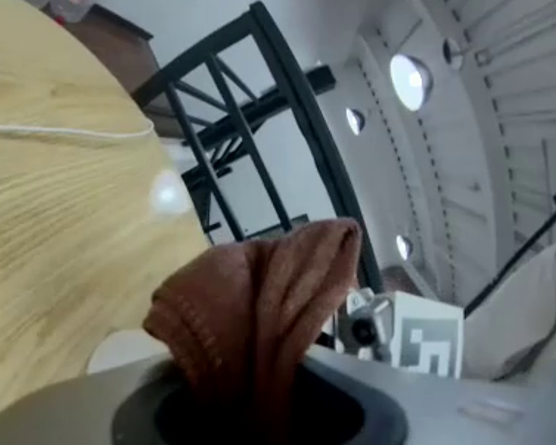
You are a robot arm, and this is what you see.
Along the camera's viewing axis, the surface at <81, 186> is 160 mm out.
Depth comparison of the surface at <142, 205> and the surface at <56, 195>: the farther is the surface at <142, 205>.
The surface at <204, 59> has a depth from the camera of 625 mm.
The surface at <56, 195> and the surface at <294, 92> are 631 mm apart.
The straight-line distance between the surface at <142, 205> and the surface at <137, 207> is 8 mm.
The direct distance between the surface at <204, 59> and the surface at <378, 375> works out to 859 mm.
